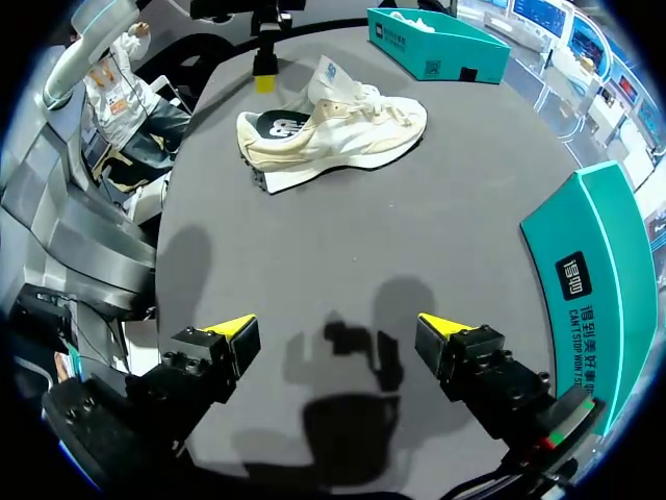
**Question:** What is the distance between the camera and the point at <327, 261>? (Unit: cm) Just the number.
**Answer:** 27.3

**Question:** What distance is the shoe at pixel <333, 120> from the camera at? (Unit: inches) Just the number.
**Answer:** 9.6

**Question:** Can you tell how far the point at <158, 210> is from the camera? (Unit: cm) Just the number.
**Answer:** 64.8

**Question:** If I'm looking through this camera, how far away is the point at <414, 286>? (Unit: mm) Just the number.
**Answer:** 247

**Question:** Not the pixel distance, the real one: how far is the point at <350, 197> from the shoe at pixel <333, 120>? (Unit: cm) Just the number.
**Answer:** 10.8

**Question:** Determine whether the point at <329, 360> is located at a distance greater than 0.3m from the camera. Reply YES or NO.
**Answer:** NO

